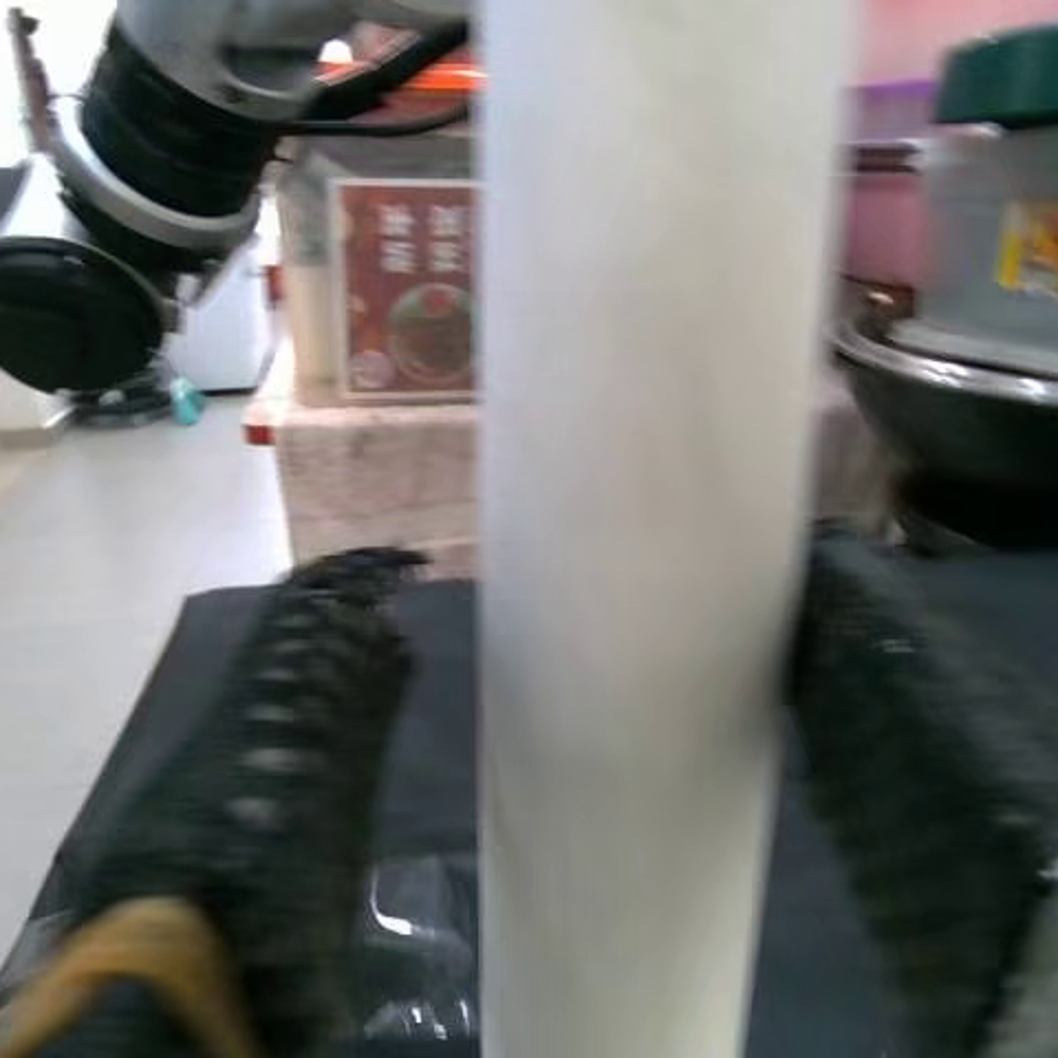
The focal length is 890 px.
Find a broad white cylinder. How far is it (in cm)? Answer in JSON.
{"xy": [664, 133], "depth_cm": 6.7}
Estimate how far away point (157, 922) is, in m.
0.062
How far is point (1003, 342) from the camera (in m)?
0.576
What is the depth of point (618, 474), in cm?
7.6
